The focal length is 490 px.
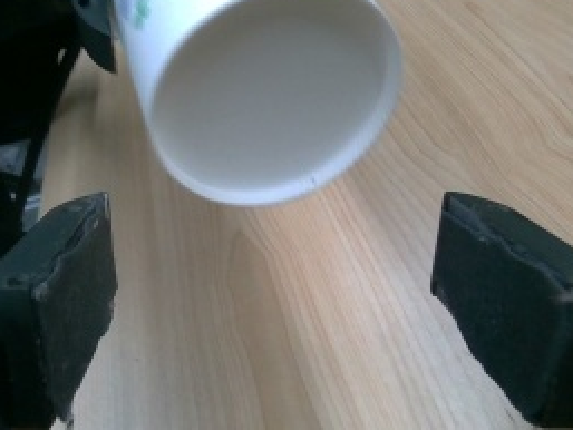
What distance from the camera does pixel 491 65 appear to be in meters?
0.337

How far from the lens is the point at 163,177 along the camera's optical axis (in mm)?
316

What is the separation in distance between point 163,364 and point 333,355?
8.0 centimetres

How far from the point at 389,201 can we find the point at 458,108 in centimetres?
9.0

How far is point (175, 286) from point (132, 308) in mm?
25

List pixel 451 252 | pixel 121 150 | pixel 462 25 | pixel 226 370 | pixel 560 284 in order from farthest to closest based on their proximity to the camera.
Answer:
pixel 462 25, pixel 121 150, pixel 226 370, pixel 451 252, pixel 560 284

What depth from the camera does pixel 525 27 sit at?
0.359 metres

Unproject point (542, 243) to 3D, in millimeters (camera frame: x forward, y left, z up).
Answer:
(80, -40, -4)

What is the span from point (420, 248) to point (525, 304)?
0.176 m

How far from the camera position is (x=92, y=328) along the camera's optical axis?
0.270 ft

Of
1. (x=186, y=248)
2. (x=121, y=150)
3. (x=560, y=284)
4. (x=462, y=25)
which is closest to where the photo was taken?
(x=560, y=284)

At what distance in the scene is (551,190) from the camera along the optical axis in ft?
0.859

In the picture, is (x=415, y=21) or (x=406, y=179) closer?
(x=406, y=179)

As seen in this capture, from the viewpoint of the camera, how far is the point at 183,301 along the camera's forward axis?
0.249 metres

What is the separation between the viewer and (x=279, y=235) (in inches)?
10.59

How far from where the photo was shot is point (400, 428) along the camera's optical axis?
197 millimetres

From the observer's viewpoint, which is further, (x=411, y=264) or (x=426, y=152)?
(x=426, y=152)

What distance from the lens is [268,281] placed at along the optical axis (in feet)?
0.821

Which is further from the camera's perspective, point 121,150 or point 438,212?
point 121,150

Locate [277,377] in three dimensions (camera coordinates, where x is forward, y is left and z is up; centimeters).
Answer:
(21.7, 0.5, -7.2)

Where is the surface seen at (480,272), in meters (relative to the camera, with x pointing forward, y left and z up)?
(0.087, -0.033, -0.010)

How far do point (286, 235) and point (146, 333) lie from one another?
0.090 meters

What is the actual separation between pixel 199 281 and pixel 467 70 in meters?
0.229
